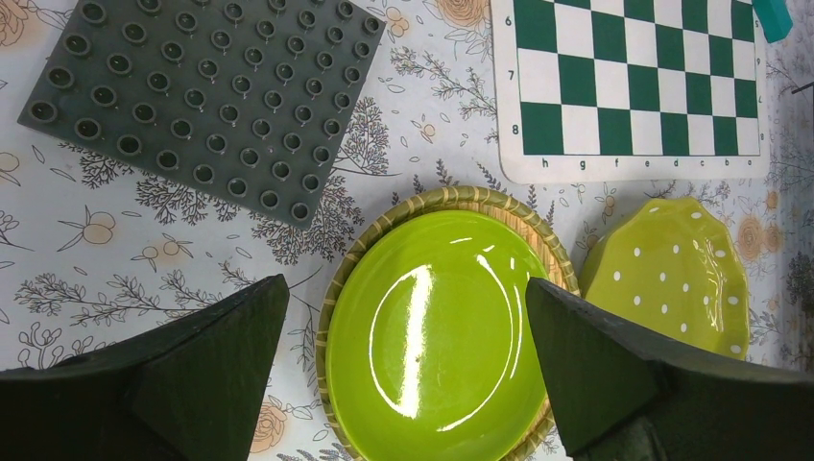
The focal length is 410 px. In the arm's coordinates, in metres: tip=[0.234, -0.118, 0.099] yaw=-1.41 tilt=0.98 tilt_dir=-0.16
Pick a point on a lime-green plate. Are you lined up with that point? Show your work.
Lime-green plate: pixel (432, 327)
Where the gripper would land if lowered straight down: (351, 276)
Error right in the image ≈ 0.052 m
Error up in the image ≈ -0.033 m
Image right, in the arm's axes = (cos(yaw), sin(yaw)) = (cos(-1.41), sin(-1.41)) = (0.160, -0.987)
Image up, in the arm's axes = (-sin(yaw), cos(yaw)) = (0.987, 0.160)
Move = error right · image right + error up · image up = 0.052 · (0.160, -0.987) + (-0.033) · (0.987, 0.160) = (-0.024, -0.057) m
Goal = tip + move = (0.234, -0.118) + (-0.024, -0.057) = (0.210, -0.175) m
Distance to move = √((-0.024)² + (-0.057)²) = 0.062 m
Lined up (within 0.02 m)? 0.062 ≥ 0.02, so no
